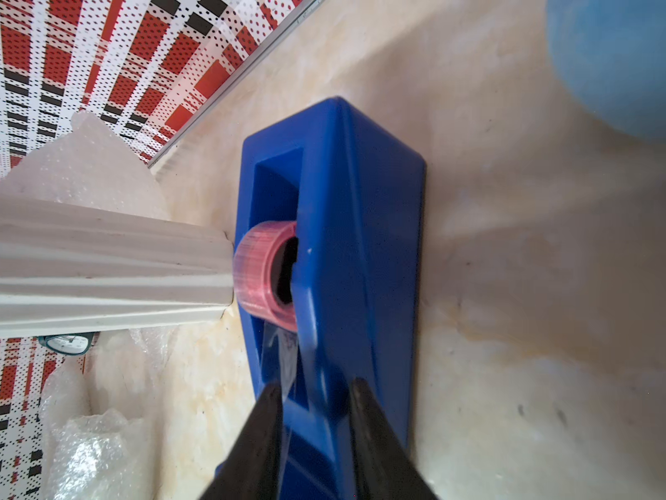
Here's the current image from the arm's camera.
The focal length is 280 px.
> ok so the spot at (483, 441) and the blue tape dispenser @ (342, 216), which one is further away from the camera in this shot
The spot at (483, 441).
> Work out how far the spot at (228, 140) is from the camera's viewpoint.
Roughly 27.9cm.
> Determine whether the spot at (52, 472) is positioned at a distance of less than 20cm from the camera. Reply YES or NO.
NO.
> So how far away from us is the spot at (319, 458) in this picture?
Roughly 10.0cm.
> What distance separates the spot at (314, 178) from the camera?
Roughly 9.1cm.
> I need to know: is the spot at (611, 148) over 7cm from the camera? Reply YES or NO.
YES.
